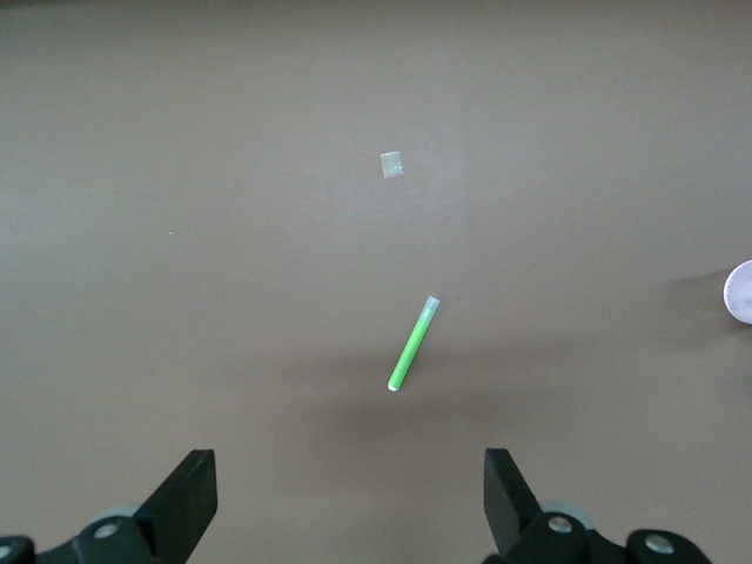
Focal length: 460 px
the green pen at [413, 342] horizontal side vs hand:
right
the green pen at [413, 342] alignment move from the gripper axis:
right 5 cm, then down 4 cm
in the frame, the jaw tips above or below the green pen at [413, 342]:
below
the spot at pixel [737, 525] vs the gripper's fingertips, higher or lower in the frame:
lower
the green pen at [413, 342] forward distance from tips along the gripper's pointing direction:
41 cm
